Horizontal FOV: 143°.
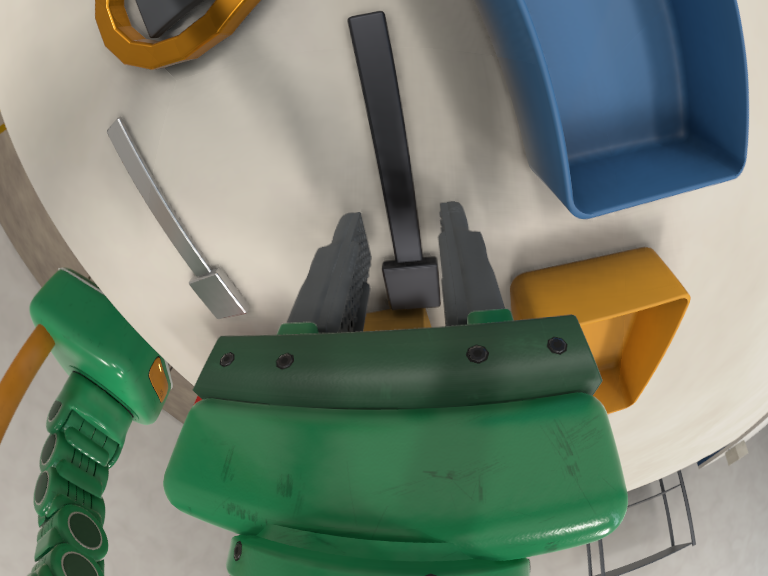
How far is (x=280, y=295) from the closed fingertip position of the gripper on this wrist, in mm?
102

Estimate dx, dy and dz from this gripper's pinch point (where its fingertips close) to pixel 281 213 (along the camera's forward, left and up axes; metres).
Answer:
(0.011, 0.067, 0.013)

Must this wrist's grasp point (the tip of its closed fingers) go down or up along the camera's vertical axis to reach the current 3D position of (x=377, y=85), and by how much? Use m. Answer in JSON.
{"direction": "up", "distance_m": 0.058}

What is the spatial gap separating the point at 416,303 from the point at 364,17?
155 millimetres

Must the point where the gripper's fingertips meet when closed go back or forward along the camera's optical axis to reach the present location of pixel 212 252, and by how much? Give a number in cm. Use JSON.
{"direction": "forward", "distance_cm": 3.2}

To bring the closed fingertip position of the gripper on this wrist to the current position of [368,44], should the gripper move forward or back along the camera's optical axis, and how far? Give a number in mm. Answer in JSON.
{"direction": "back", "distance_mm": 52}

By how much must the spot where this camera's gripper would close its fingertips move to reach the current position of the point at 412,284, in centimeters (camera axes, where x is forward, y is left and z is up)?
(2.5, -0.7, -2.6)

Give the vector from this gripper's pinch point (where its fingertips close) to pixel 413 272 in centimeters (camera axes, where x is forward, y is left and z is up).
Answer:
(2.0, -0.7, -2.0)

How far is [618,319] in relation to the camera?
19.0cm

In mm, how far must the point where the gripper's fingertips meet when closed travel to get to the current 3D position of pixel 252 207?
87

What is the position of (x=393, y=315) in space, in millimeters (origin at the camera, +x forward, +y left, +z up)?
(196, -6, -18)

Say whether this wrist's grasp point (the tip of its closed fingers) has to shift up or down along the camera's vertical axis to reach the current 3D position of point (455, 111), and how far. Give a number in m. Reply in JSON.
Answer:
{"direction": "up", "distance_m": 0.051}

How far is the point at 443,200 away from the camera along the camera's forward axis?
0.15 metres

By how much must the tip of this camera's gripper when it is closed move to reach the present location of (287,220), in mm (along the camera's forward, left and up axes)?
(13, 64, 10)

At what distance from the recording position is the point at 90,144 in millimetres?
126

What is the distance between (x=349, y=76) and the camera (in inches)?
4.42

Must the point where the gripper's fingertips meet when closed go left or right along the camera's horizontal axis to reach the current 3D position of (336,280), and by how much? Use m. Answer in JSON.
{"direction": "left", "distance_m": 0.026}

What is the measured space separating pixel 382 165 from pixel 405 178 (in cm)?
1.3

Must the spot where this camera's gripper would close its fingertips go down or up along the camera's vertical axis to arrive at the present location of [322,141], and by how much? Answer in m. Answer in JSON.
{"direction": "up", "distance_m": 0.042}
